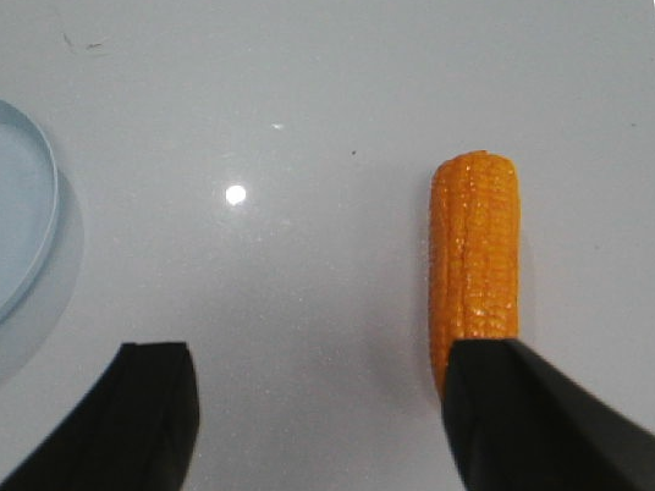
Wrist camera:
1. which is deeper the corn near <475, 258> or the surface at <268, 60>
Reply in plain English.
The more distant is the surface at <268, 60>.
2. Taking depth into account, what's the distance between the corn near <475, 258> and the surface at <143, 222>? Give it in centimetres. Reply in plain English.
About 18.8 cm apart.
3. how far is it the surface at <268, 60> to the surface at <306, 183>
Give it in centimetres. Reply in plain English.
About 10.1 cm.
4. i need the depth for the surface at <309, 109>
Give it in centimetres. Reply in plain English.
I'd estimate 37.7 cm.
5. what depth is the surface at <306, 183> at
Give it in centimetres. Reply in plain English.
35.3 cm or so.
